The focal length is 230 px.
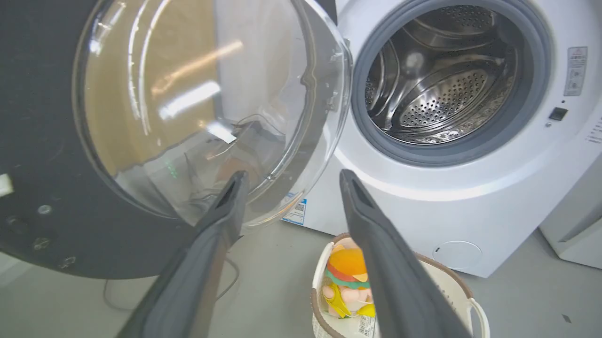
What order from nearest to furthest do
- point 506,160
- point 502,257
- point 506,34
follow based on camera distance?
1. point 506,34
2. point 506,160
3. point 502,257

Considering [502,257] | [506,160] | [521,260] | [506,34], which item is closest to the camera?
[506,34]

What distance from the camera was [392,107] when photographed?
32.28 inches

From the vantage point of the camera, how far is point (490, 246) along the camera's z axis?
54.1 centimetres

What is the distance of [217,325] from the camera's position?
0.487 m

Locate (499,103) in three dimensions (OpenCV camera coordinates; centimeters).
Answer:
(40.1, -11.9, 43.6)

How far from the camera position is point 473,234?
21.15 inches

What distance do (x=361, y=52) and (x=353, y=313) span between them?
548mm

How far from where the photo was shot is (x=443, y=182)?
51.0 cm

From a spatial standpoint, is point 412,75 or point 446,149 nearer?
point 446,149

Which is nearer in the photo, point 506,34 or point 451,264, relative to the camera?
point 506,34

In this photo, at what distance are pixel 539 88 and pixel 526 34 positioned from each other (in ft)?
0.324

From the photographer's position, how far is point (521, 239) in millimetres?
505

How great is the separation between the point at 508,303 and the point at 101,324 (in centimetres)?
98.9

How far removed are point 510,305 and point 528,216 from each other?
28.0cm

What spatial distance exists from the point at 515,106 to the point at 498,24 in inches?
5.93

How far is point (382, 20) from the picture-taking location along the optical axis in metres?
0.399

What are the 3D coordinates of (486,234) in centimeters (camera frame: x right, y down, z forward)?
(45.0, 17.1, 52.8)

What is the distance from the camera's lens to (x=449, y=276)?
0.468 meters

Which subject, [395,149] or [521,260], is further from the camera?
[521,260]

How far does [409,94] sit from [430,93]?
63 mm

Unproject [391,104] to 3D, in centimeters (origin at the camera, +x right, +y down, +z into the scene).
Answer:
(33.4, -21.1, 81.6)

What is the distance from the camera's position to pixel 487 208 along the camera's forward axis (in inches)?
19.41
